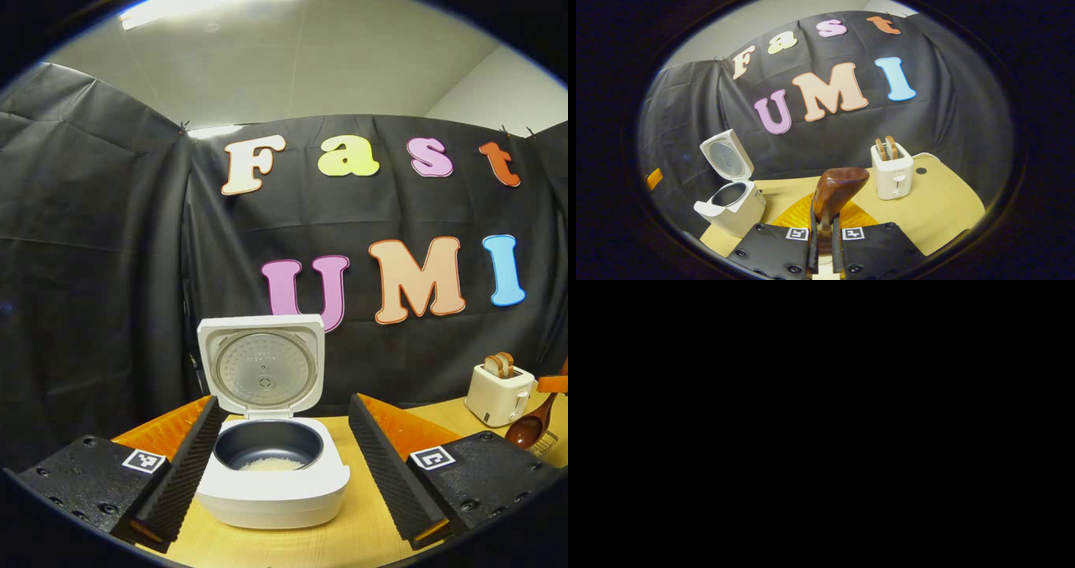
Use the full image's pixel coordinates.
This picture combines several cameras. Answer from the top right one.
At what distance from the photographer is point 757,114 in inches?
31.03

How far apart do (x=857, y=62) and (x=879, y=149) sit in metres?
0.597

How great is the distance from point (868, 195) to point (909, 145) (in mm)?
431

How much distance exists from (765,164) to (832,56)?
0.983m

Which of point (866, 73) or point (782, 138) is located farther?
point (782, 138)

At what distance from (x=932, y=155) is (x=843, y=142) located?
57.1 cm

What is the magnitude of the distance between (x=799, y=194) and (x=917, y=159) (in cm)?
68.1

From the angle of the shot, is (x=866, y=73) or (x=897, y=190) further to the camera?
(x=866, y=73)

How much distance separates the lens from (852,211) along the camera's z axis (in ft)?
0.320

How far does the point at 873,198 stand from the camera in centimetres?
43.4

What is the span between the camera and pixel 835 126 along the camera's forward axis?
0.737 meters

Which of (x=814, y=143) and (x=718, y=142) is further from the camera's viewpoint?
(x=814, y=143)

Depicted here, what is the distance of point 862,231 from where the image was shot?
0.062 meters

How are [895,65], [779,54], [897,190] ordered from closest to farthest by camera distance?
[897,190]
[895,65]
[779,54]

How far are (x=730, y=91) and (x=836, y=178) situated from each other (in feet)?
3.924

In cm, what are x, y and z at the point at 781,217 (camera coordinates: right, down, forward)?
(-3.8, 7.2, 8.3)

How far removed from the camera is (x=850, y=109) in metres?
0.688

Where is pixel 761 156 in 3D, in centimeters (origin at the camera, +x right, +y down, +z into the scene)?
(-49.8, 12.7, 86.9)

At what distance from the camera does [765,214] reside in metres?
0.442

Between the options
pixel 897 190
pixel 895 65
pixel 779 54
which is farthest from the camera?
pixel 779 54

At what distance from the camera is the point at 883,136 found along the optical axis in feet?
2.231

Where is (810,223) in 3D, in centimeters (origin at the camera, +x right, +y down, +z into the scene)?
(-1.2, 7.2, 7.8)

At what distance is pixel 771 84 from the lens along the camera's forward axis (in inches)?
28.06
